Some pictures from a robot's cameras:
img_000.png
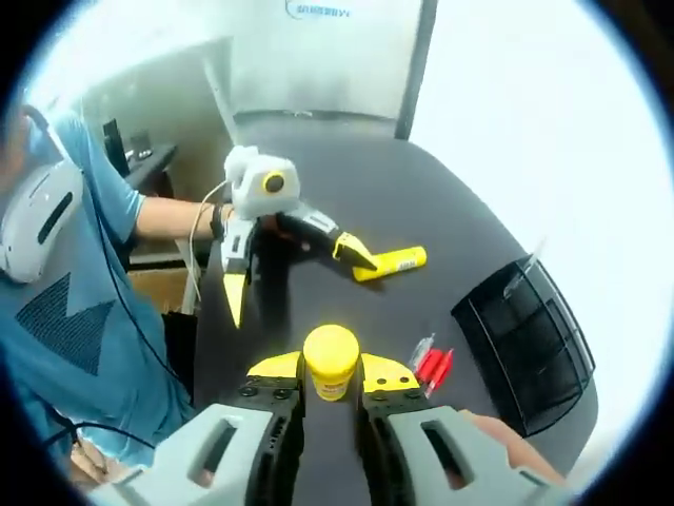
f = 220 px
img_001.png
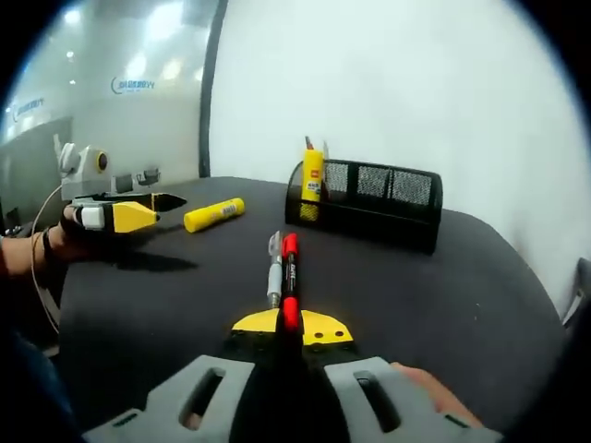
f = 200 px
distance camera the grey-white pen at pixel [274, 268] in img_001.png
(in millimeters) ~168 mm
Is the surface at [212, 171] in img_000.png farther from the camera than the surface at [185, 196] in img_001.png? Yes
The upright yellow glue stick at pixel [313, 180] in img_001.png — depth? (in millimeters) ~291 mm
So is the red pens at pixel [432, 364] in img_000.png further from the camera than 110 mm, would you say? Yes
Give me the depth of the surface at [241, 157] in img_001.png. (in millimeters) ~828 mm
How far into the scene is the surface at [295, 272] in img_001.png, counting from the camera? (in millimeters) ~167 mm
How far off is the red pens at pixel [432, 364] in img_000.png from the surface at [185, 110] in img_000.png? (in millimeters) ~1052 mm
